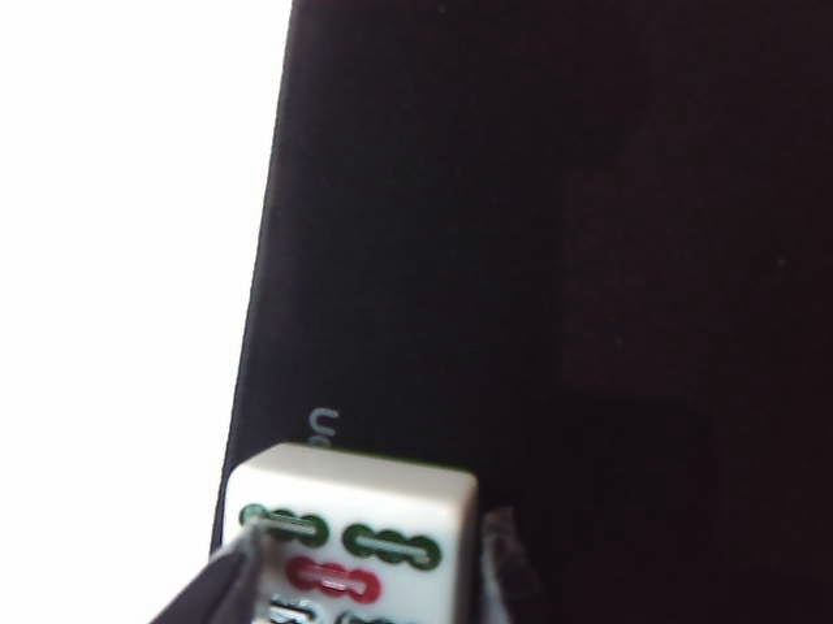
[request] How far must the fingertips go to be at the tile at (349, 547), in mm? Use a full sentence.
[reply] Right now, the tile at (349, 547) is 6 mm from the gripper tips.
